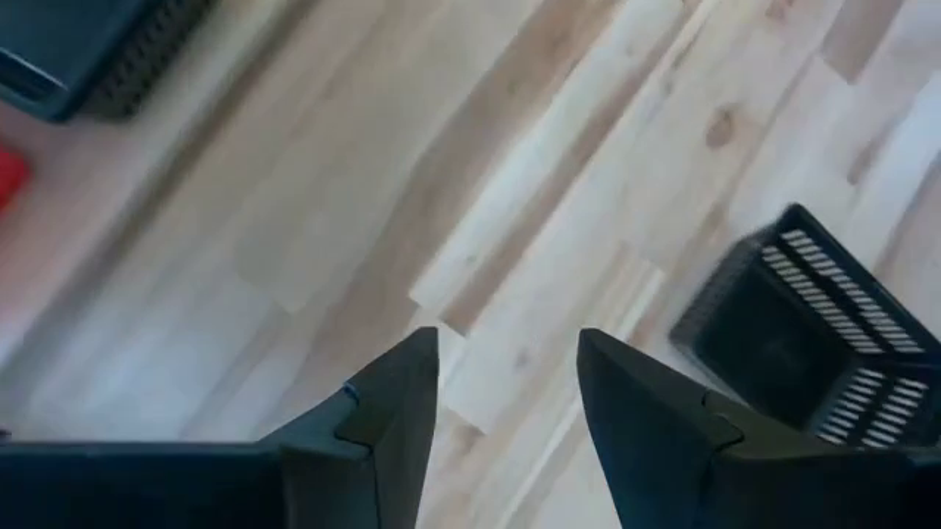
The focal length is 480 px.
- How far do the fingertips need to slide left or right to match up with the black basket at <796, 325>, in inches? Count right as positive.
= 8.4
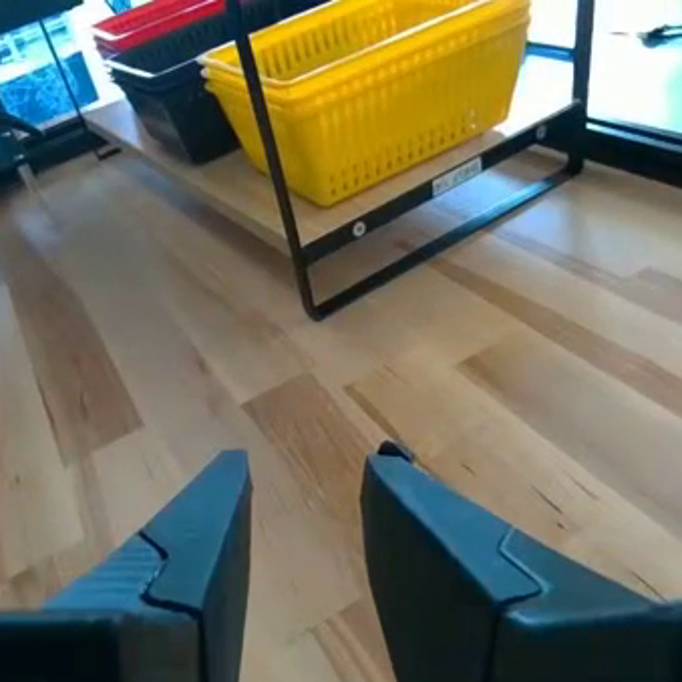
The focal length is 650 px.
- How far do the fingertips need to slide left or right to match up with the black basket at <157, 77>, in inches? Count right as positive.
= -2.8
